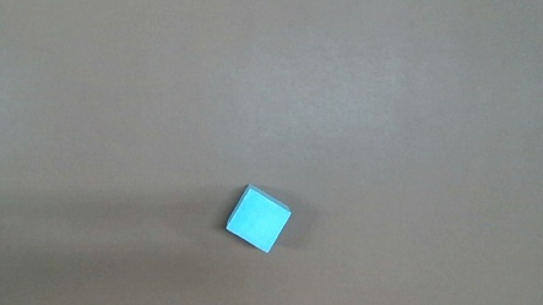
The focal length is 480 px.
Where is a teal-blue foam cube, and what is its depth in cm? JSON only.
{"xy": [259, 218], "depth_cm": 58.4}
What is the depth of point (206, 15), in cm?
62.8
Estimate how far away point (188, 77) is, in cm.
63.2
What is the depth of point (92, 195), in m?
0.640
